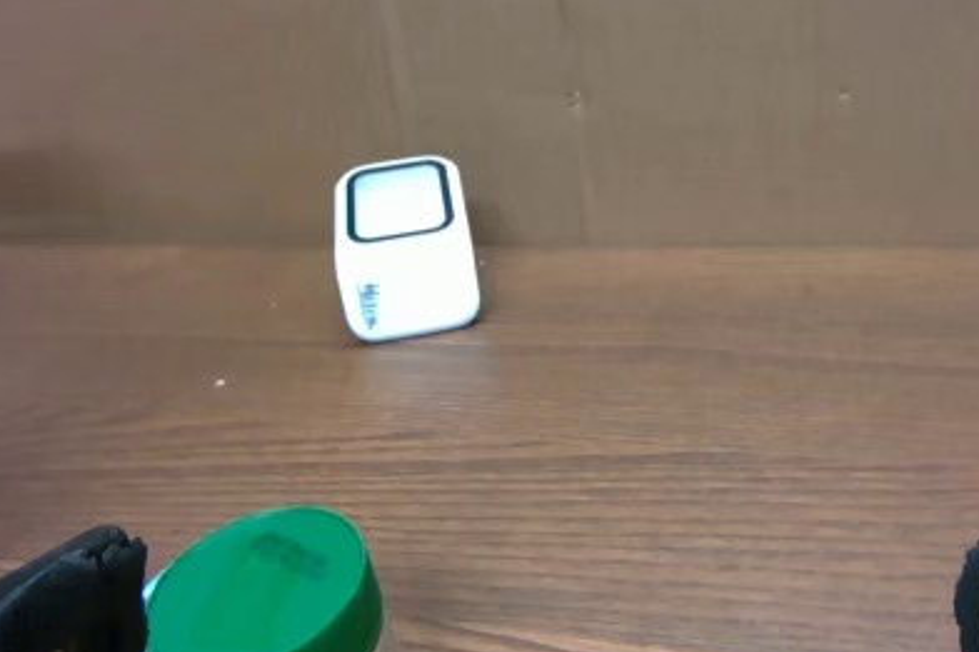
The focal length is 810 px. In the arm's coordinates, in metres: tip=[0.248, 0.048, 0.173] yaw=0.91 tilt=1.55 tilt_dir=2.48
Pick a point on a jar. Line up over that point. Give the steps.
Jar: pixel (270, 643)
Spot straight below the gripper: below the picture
Error right in the picture ≈ -0.093 m
Error up in the picture ≈ 0.084 m
Picture right, in the arm's axes = (cos(yaw), sin(yaw)) = (cos(0.91), sin(0.91)) = (0.614, 0.790)
Picture up, in the arm's axes = (-sin(yaw), cos(yaw)) = (-0.790, 0.614)
Move = error right × picture right + error up × picture up = -0.093 × (0.614, 0.790) + 0.084 × (-0.790, 0.614) = (-0.123, -0.022) m
Target = tip + move = (0.248, 0.048) + (-0.123, -0.022) = (0.125, 0.026) m
Length of the move = √((-0.123)² + (-0.022)²) = 0.125 m
Lined up to begin with (within 0.02 m)? 0.125 ≥ 0.02, so no
